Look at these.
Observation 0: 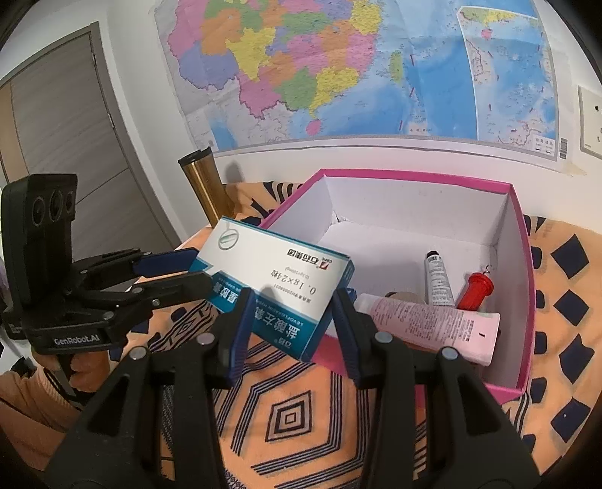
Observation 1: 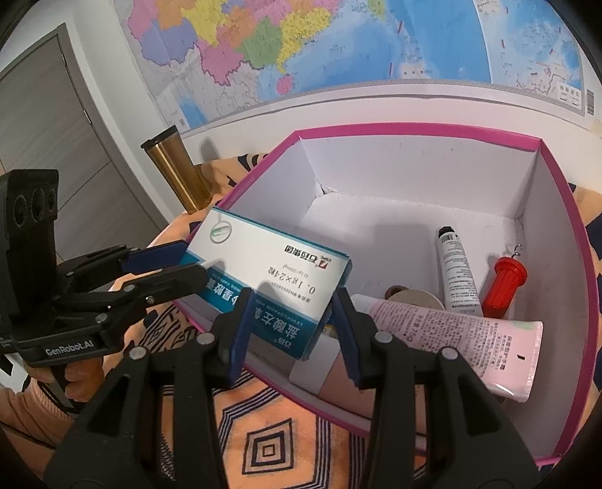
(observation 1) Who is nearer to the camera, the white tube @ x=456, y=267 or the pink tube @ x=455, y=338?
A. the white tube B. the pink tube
B
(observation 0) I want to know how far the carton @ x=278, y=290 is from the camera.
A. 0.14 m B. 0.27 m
A
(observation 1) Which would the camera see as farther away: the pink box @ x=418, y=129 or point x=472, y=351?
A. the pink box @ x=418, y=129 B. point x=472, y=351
A
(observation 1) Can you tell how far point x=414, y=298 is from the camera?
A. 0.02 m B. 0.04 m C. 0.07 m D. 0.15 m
D
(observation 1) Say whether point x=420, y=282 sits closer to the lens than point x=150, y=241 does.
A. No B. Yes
B
